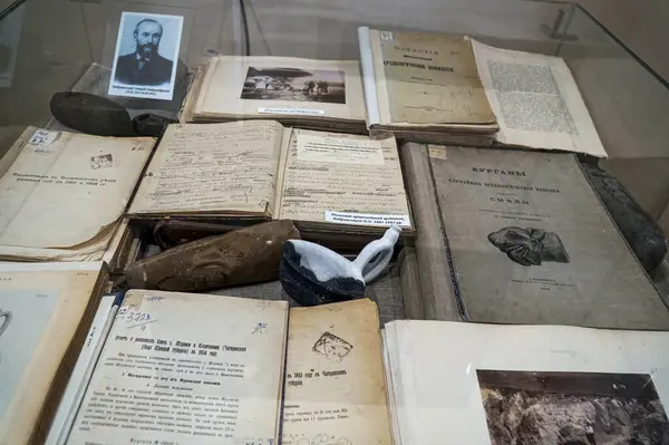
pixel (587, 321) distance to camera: 928 millimetres
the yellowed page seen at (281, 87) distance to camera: 1203 millimetres
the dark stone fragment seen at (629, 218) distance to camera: 1075 millimetres
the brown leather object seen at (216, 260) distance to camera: 951 millimetres
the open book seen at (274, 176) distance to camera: 1034 millimetres
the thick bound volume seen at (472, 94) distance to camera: 1188 millimetres
